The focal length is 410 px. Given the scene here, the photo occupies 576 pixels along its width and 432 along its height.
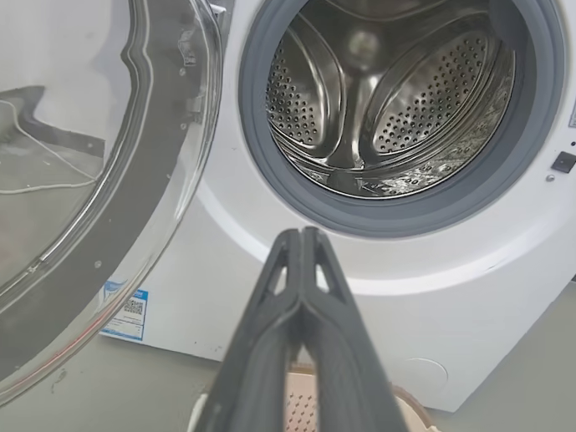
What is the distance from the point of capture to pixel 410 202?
0.53 metres

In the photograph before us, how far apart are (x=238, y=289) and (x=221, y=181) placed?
157 mm

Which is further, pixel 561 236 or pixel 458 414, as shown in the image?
pixel 458 414

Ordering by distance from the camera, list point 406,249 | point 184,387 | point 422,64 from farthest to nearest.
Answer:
point 422,64, point 184,387, point 406,249

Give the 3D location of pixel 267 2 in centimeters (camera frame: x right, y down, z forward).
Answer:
(-2.0, -20.7, 40.1)

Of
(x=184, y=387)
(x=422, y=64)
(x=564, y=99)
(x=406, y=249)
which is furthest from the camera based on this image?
(x=422, y=64)

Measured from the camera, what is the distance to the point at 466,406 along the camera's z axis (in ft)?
2.46

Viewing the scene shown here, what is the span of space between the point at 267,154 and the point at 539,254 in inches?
14.21

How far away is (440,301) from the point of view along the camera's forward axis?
55.4 cm

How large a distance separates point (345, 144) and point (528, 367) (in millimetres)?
636

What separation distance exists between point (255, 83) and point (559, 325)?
3.410ft

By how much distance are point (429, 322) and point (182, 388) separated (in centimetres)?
38.5

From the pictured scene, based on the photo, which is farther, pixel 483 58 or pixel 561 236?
pixel 483 58

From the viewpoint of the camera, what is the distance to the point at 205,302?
1.935 feet

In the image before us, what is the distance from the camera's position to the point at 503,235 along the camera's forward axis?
51.1 centimetres

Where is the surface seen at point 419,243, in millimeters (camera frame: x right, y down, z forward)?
(170, 36, 529)

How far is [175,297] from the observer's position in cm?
58.9

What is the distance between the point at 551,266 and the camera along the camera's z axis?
509 mm

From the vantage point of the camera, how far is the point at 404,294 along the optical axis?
0.55 metres

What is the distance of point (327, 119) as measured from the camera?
2.764 ft

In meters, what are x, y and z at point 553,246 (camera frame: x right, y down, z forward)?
(0.329, 0.038, 0.494)

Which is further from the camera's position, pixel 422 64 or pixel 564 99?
pixel 422 64

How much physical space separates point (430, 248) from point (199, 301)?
0.32 meters
